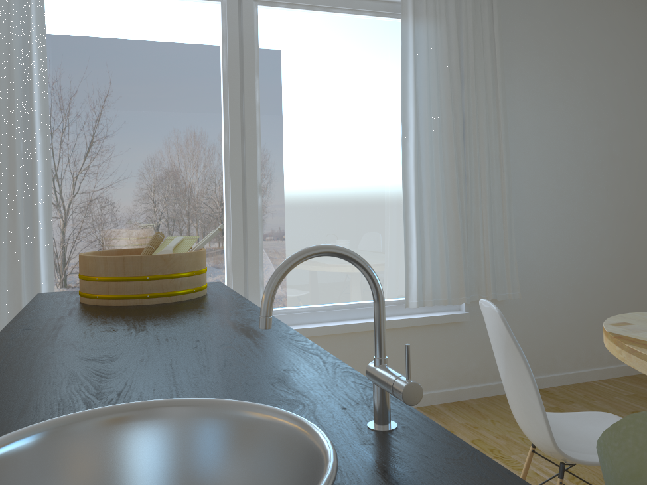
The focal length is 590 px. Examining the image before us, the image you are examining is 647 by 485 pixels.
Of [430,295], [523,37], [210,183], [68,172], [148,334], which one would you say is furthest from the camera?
[523,37]

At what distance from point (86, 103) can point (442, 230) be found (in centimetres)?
210

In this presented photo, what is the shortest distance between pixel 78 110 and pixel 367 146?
1626mm

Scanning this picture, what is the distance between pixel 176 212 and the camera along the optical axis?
3174 mm

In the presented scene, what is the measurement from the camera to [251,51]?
10.6ft

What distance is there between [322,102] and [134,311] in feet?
7.17

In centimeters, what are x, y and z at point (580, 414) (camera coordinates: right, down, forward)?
(89, 59, 209)

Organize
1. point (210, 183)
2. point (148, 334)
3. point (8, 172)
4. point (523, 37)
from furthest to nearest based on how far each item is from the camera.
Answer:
point (523, 37)
point (210, 183)
point (8, 172)
point (148, 334)

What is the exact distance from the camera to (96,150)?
9.92ft

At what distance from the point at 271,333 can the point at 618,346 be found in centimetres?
142

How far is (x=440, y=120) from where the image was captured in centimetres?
350

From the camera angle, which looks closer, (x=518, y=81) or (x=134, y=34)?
(x=134, y=34)

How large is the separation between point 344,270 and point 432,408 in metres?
0.98

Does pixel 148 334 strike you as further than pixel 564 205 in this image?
No

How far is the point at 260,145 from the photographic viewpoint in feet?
10.8

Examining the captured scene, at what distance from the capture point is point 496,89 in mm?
3646

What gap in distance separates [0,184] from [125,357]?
2.07 meters

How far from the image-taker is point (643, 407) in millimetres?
3524

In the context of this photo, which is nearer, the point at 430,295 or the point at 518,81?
the point at 430,295

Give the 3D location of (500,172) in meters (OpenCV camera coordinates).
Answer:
(1.11, -0.44, 3.67)

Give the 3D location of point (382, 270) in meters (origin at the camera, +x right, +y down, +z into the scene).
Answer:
(0.36, 0.17, 3.60)

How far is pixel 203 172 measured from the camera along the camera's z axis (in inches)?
127

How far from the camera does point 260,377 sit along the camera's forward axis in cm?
92
